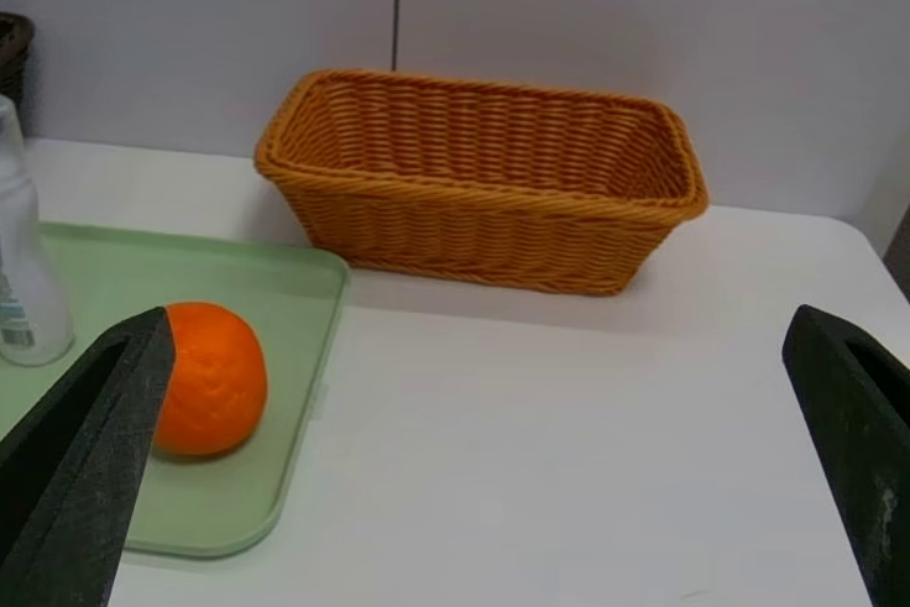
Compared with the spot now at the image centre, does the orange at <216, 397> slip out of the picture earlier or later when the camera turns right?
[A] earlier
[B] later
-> [A] earlier
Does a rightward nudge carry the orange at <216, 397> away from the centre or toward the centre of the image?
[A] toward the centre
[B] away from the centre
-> [A] toward the centre
